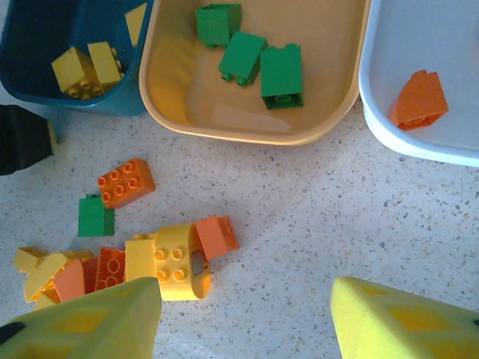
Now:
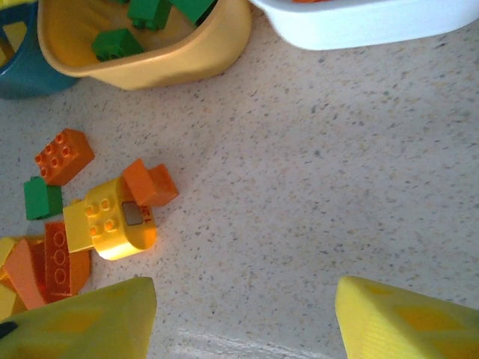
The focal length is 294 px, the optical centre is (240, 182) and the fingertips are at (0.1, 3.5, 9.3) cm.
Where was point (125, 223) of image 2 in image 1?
[192, 274]
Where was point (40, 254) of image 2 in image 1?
[90, 275]
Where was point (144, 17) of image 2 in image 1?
[236, 74]
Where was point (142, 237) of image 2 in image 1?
[201, 285]
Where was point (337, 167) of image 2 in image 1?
[399, 263]
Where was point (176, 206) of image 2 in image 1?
[234, 259]
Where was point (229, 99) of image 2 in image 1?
[305, 171]
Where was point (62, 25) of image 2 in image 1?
[160, 70]
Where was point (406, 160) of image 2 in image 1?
[464, 272]
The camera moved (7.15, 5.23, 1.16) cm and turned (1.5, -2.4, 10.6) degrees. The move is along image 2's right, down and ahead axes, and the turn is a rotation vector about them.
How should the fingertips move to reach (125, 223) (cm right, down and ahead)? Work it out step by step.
Same point in image 1: (192, 274)
Lens distortion: small
Without the rotation = (192, 274) rotated by (-1.5, 2.4, -10.6) degrees = (223, 288)
Shift in x = 223 - 125 = 98 px
Pixels from centre = 223 - 240 = -17 px
Depth = (focal length * move right - pixels from centre * move ahead) / shift = (294 * 7.15 - (-17) * 1.16) / 98 = (2102.1 - (-19.72)) / 98 = 2121.82 / 98 = 21.7 cm
Right of the camera = (x - centre x) * depth / focal length = (125 - 240) * 21.7 / 294 = -8.5 cm
Down from the camera = (y - centre y) * depth / focal length = (223 - 182) * 21.7 / 294 = 3.0 cm
From the fingertips = (right, down, depth) - fingertips = (-8.5, 3.0, 21.7) - (0.1, 3.5, 9.3) = (-8.6, -0.5, 12.4) cm
Between the fingers? no
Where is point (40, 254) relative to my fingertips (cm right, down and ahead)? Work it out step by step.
Same point in image 1: (90, 275)
Lens distortion: small
Without the rotation = (90, 275) rotated by (-1.5, 2.4, -10.6) degrees = (124, 306)
Shift in x = 124 - 40 = 84 px
Pixels from centre = 124 - 240 = -116 px
Depth = (focal length * move right - pixels from centre * move ahead) / shift = (294 * 7.15 - (-116) * 1.16) / 84 = (2102.1 - (-134.56)) / 84 = 2236.66 / 84 = 26.6 cm
Right of the camera: about -18.4 cm
Down from the camera: about 6.7 cm
From the fingertips = (right, down, depth) - fingertips = (-18.4, 6.7, 26.6) - (0.1, 3.5, 9.3) = (-18.5, 3.2, 17.3) cm
Between the fingers? no
